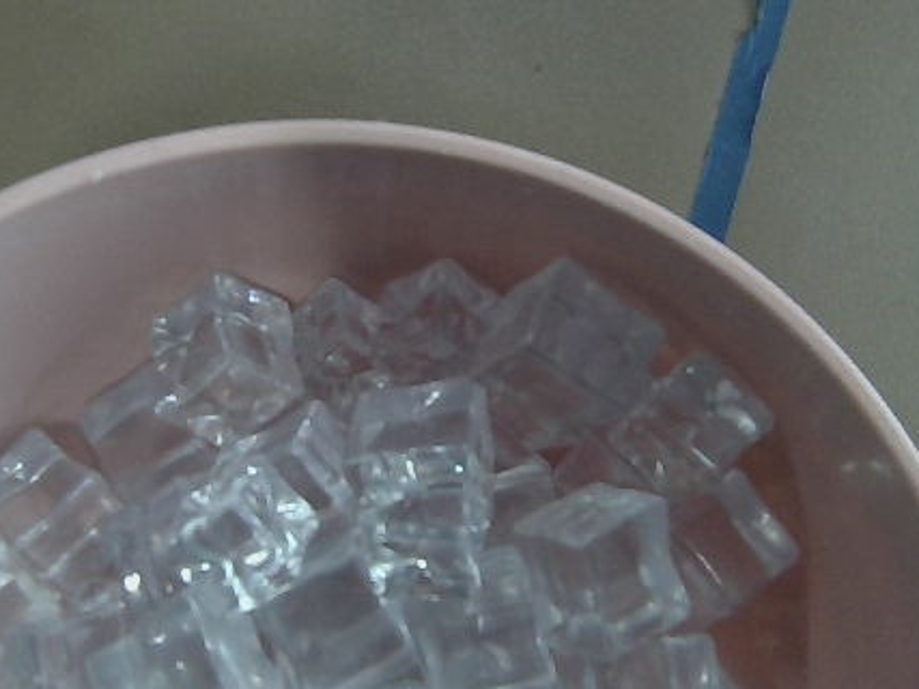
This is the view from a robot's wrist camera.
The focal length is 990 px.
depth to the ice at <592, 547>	18.0cm
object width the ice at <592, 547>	2.4cm
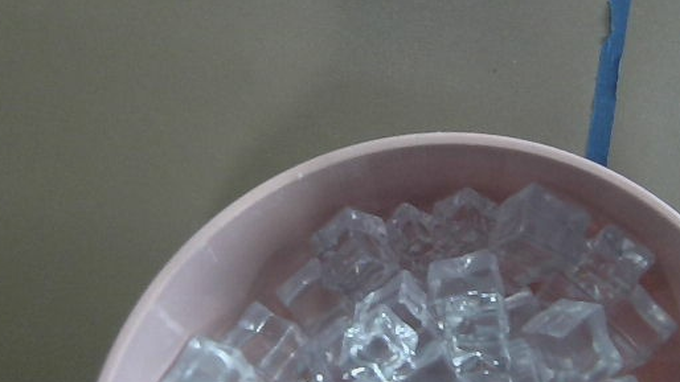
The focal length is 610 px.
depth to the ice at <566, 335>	20.6cm
